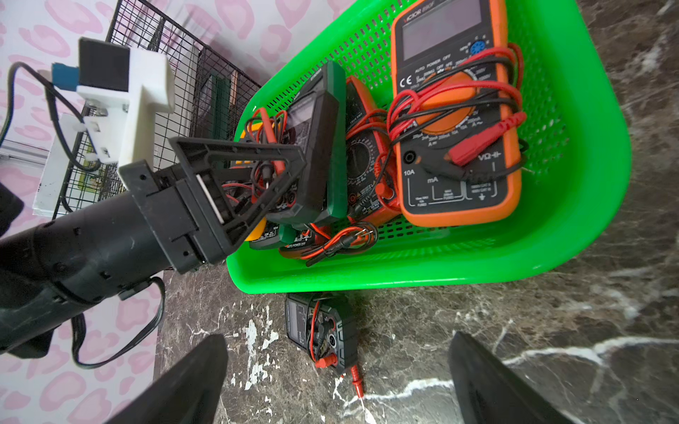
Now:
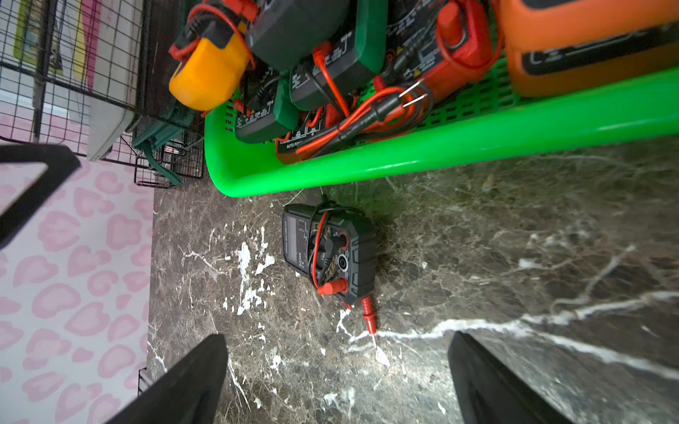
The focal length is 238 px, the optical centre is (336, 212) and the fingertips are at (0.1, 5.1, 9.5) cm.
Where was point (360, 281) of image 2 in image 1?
[345, 354]
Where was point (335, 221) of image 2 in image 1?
[325, 308]
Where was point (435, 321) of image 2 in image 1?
[405, 382]
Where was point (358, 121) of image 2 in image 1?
[334, 244]
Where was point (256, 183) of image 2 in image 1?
[266, 285]
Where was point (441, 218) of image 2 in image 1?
[401, 299]
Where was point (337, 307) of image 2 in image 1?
[332, 376]
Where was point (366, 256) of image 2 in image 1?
[349, 334]
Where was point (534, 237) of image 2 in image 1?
[459, 314]
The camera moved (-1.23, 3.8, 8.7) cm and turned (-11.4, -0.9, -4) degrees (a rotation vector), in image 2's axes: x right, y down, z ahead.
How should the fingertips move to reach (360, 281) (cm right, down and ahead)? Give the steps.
In image 1: (345, 354)
Lens distortion: small, but non-square pixels can throw off triangulation
Depth ≈ 18.4 cm
Right of the camera ≈ 1.8 cm
Down from the camera ≈ 4.9 cm
From the fingertips = (right, down, depth) - fingertips = (1.8, 4.9, 18.4) - (0.1, 5.1, 9.5) = (1.7, -0.2, 8.9) cm
Would the fingertips close on that exact spot? no
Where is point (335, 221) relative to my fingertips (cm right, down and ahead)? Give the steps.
In image 1: (325, 308)
Lens distortion: small, but non-square pixels can throw off triangulation
Depth ≈ 19.3 cm
Right of the camera ≈ 0.0 cm
Down from the camera ≈ 0.6 cm
From the fingertips = (right, down, depth) - fingertips = (0.0, 0.6, 19.3) - (0.1, 5.1, 9.5) = (-0.1, -4.5, 9.8) cm
Would the fingertips close on that exact spot? no
